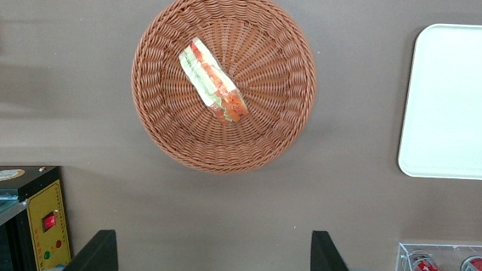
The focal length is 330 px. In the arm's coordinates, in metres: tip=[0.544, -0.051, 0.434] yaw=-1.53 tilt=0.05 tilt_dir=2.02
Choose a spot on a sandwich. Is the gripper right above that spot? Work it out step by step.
Sandwich: at (212, 80)
Going straight down, the gripper lands at: (243, 115)
Offset right in the image ≈ -0.041 m
Offset up in the image ≈ 0.065 m
Image right, in the arm's axes = (cos(yaw), sin(yaw)) = (cos(-1.53), sin(-1.53)) = (0.041, -0.999)
Image up, in the arm's axes = (-sin(yaw), cos(yaw)) = (0.999, 0.041)
Move = offset right * image right + offset up * image up = -0.041 * (0.041, -0.999) + 0.065 * (0.999, 0.041) = (0.063, 0.044) m
Goal = tip + move = (0.544, -0.051) + (0.063, 0.044) = (0.607, -0.007) m
Length of the move = sqrt(0.063^2 + 0.044^2) = 0.077 m
Lined up (within 0.02 m)? 0.077 >= 0.02, so no
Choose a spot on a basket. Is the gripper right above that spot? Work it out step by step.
Basket: at (277, 104)
Going straight down, the gripper lands at: (243, 115)
Offset right in the image ≈ 0.058 m
Offset up in the image ≈ 0.020 m
Image right, in the arm's axes = (cos(yaw), sin(yaw)) = (cos(-1.53), sin(-1.53)) = (0.041, -0.999)
Image up, in the arm's axes = (-sin(yaw), cos(yaw)) = (0.999, 0.041)
Move = offset right * image right + offset up * image up = 0.058 * (0.041, -0.999) + 0.020 * (0.999, 0.041) = (0.022, -0.057) m
Goal = tip + move = (0.544, -0.051) + (0.022, -0.057) = (0.566, -0.108) m
Length of the move = sqrt(0.022^2 + (-0.057)^2) = 0.061 m
Lined up (within 0.02 m)? 0.061 >= 0.02, so no
